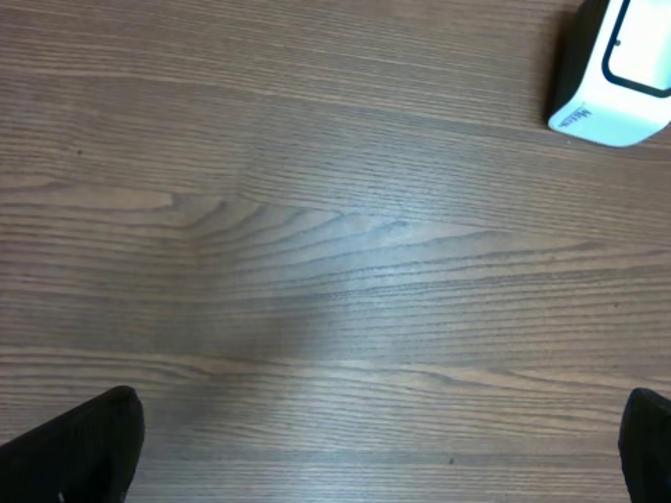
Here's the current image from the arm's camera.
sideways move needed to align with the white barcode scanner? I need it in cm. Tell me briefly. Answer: It comes to 19.9 cm right.
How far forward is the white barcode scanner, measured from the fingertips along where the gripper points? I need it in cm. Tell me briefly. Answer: About 31.0 cm along the axis.
